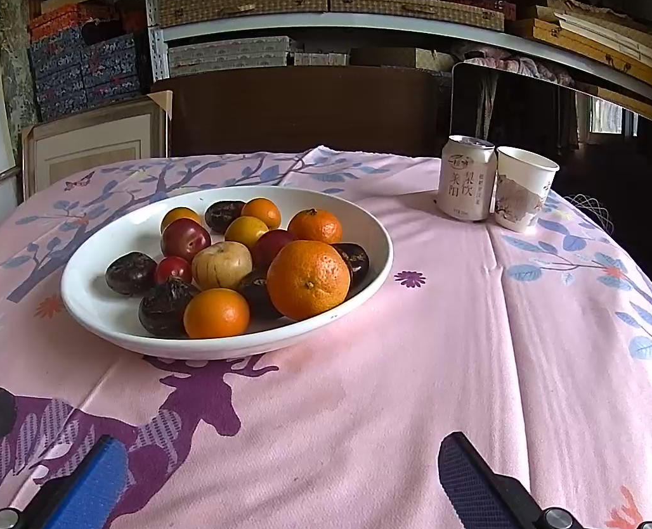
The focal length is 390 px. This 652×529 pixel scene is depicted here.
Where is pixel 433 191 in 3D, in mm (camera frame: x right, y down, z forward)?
(140, -97, 491)

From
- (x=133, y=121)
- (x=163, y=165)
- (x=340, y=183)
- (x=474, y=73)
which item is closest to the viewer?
(x=340, y=183)

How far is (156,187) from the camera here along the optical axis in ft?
1.677

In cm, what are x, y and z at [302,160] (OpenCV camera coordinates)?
(-3.3, -15.5, 56.7)

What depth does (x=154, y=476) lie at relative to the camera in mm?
156

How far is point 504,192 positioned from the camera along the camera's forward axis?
0.401m

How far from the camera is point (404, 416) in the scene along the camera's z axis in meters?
0.196

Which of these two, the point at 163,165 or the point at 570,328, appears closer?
the point at 570,328

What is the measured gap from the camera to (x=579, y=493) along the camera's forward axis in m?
0.143

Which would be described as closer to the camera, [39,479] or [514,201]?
[39,479]

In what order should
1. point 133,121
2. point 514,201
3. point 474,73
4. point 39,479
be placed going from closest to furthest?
point 39,479, point 514,201, point 474,73, point 133,121

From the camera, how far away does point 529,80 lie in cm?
93.2

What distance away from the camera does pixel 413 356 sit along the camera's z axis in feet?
0.777

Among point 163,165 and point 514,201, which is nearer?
point 514,201

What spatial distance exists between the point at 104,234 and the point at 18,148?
1.378 m

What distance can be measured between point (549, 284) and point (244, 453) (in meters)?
0.288

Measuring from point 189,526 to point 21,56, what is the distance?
1758 millimetres

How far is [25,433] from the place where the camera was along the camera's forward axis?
0.164m

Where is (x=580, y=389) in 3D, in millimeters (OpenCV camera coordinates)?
(166, 72, 204)

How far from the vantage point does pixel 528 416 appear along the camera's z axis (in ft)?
0.627

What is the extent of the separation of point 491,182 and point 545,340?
0.220 m

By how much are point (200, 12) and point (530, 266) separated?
1179 millimetres

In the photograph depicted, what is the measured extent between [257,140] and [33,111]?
1.006 meters
